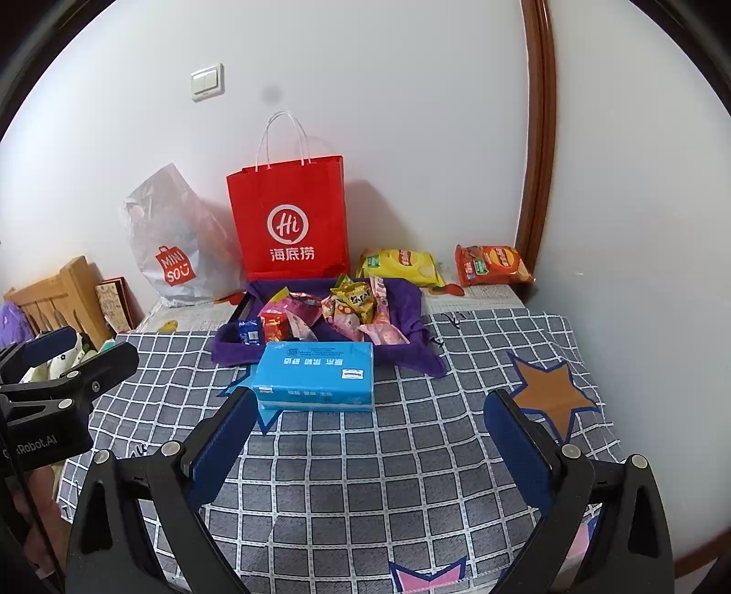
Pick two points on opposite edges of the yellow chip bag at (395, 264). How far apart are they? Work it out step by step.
True size ≈ 17.7 cm
Opposite edges: (359, 259), (438, 272)
Size in pixels = sqrt((438 - 359)^2 + (272 - 259)^2) = 80 px
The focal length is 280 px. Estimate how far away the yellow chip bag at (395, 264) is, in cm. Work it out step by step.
Depth = focal length * true size / size in pixels = 280 * 17.7 / 80 = 62.0 cm
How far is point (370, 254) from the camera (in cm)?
62.8
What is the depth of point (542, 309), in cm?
64.4
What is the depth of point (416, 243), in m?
0.69
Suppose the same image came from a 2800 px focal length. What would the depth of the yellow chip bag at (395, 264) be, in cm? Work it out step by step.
Depth = focal length * true size / size in pixels = 2800 * 17.7 / 80 = 619.5 cm
